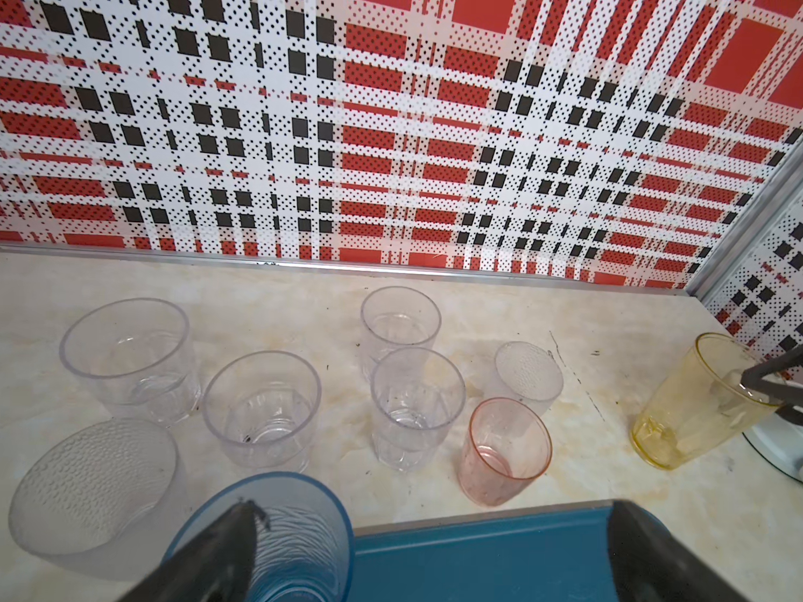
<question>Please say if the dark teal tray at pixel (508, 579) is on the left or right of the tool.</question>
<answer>right</answer>
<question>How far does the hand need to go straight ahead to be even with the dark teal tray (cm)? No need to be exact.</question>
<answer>12</answer>
